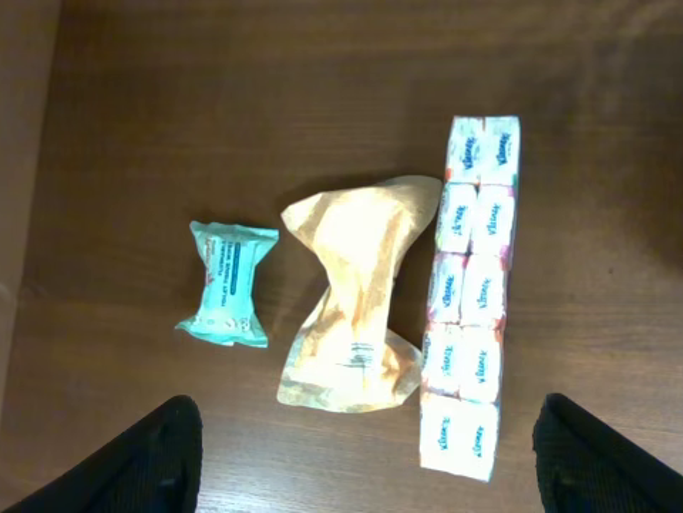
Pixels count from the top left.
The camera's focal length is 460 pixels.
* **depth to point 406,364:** 396 millimetres
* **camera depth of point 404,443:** 409 millimetres
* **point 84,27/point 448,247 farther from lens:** point 84,27
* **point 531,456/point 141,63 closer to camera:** point 531,456
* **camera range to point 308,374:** 410 millimetres
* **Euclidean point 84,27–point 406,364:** 565 millimetres
